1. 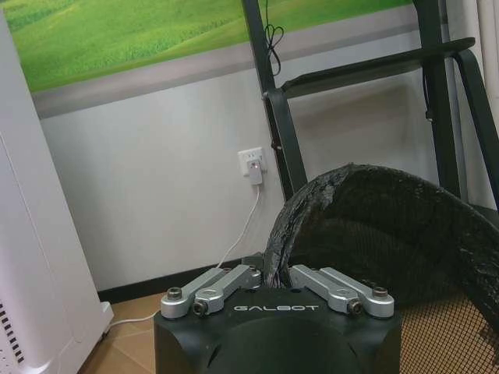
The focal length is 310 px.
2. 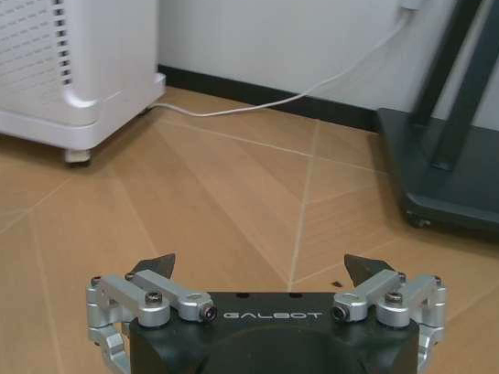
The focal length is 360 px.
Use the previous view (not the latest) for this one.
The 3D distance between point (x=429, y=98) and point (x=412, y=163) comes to 9.1 inches.
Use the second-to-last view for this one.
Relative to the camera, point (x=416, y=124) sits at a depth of 41.3 inches.
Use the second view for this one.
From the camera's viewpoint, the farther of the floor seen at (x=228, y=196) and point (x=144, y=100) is point (x=144, y=100).
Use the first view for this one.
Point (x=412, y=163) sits 42.2 inches from the camera.
